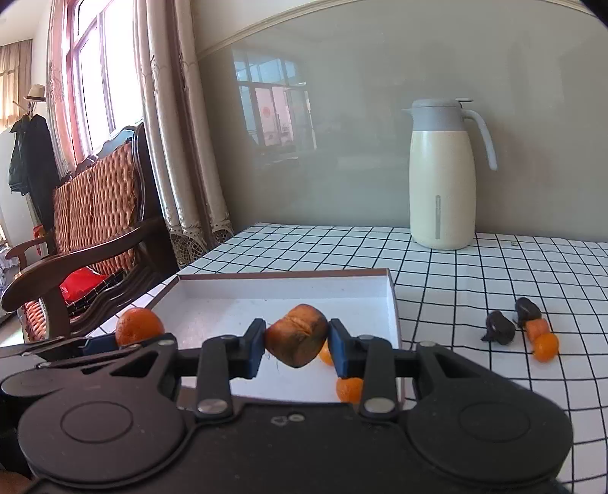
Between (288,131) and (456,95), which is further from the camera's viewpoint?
(288,131)

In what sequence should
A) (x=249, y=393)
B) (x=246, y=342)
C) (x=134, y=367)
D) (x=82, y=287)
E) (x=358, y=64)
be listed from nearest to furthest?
(x=134, y=367), (x=246, y=342), (x=249, y=393), (x=358, y=64), (x=82, y=287)

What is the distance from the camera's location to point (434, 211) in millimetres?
447

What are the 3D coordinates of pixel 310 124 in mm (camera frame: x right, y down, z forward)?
(29, -314, 615)

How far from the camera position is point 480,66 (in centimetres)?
37.8

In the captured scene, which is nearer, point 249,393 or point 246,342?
point 246,342

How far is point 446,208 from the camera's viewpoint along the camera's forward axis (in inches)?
17.06

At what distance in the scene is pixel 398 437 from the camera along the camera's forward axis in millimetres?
46

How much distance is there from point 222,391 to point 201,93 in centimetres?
79.5

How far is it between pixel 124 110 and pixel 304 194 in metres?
1.139

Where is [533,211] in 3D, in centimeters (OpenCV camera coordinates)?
(50.1, -9.8, 44.3)

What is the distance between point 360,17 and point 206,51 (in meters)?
0.463

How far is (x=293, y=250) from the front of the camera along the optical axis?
0.574 m

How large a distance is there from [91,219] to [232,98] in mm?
907

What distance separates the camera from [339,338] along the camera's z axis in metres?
0.110

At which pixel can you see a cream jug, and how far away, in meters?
[442, 174], 0.417 meters

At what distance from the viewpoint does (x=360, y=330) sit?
32.7cm

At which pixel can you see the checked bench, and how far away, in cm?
(474,273), 38.8 cm

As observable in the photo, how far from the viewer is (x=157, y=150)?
0.681 m
